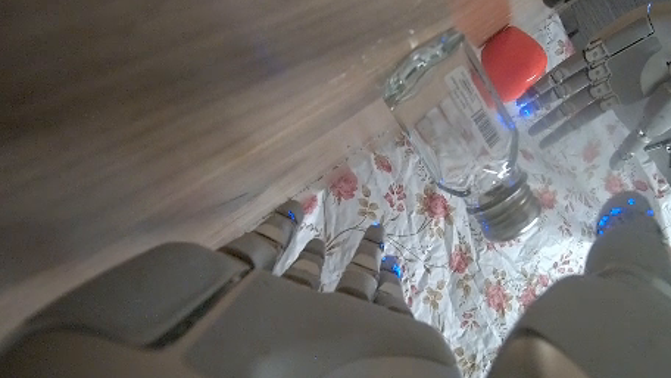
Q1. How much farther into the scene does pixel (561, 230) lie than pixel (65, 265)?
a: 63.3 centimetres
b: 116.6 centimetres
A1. a: 63.3 centimetres

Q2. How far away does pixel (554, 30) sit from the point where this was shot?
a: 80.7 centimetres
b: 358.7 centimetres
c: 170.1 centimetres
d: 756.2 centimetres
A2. a: 80.7 centimetres

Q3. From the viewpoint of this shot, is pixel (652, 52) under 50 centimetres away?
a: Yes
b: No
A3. a: Yes

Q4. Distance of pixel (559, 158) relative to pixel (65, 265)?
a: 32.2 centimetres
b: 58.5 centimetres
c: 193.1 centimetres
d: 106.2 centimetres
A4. d: 106.2 centimetres

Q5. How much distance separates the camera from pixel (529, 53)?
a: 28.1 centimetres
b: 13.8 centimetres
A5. a: 28.1 centimetres

